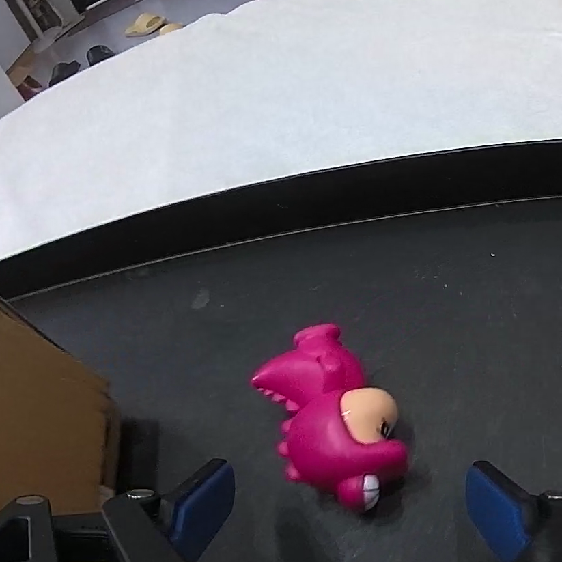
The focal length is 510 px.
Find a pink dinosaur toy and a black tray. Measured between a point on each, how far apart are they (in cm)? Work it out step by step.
Pink dinosaur toy: pixel (335, 445), depth ≈ 14.9 cm
Black tray: pixel (483, 282), depth ≈ 19.7 cm
Gap in the image plane ≈ 8.0 cm
Depth gap = 19.7 - 14.9 = 4.8 cm
Total distance = √(gap in the image plane² + depth gap²) = √(8.0² + 4.8²) = 9.3 cm
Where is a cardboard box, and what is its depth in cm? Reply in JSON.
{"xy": [24, 420], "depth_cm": 13.9}
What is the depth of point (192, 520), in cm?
10.0
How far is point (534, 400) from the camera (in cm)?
17.0
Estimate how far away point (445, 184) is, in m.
0.207
